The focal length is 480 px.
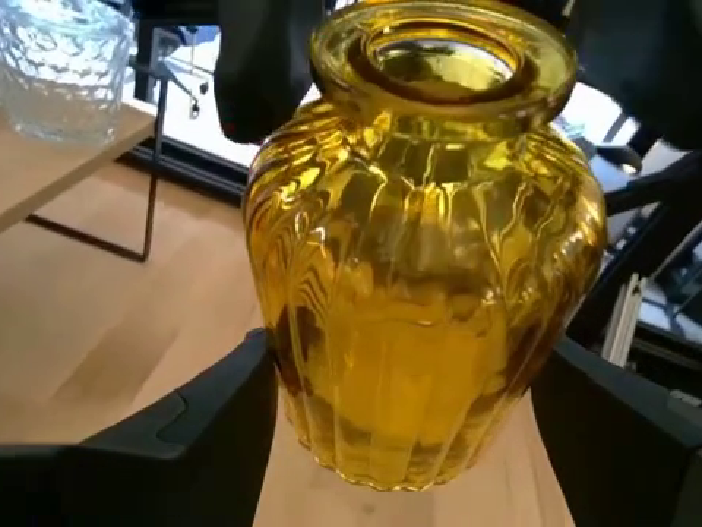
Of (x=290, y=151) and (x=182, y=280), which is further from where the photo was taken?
(x=182, y=280)

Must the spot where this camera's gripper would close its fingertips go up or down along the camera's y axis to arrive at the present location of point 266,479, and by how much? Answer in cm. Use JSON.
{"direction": "down", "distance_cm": 12.9}

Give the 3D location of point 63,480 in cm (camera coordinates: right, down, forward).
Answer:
(-2.3, 1.7, 3.8)

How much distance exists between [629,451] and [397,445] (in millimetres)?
39

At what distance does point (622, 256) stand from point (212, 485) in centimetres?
59.4

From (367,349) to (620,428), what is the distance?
1.60 inches

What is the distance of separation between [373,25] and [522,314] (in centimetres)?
5.0

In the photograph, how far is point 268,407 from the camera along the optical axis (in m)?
0.091

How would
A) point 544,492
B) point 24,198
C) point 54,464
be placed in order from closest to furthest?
point 54,464
point 24,198
point 544,492

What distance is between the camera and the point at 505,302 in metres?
0.069

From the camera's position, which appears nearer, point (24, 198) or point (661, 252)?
point (24, 198)

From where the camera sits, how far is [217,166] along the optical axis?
1.994ft

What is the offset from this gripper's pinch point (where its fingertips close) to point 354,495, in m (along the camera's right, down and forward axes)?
(-0.009, 0.146, 0.227)

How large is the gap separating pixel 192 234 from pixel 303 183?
0.463 m

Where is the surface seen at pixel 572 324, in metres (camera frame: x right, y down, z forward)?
(0.286, 0.078, 0.602)

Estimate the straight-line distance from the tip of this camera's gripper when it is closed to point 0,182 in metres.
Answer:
0.253

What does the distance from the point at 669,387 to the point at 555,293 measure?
2.326 ft

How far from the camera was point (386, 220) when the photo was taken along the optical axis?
0.067 m

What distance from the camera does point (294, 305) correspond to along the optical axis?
0.078m

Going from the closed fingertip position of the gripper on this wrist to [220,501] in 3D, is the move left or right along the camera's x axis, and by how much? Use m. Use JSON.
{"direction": "left", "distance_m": 0.031}

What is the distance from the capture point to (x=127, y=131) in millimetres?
343

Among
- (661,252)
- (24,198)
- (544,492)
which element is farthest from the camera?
(661,252)

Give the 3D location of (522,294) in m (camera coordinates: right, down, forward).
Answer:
(0.025, 0.005, 0.069)

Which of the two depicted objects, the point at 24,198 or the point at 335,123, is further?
the point at 24,198

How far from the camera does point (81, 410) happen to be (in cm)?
31.9

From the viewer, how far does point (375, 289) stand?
0.225ft

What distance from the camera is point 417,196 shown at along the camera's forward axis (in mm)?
67
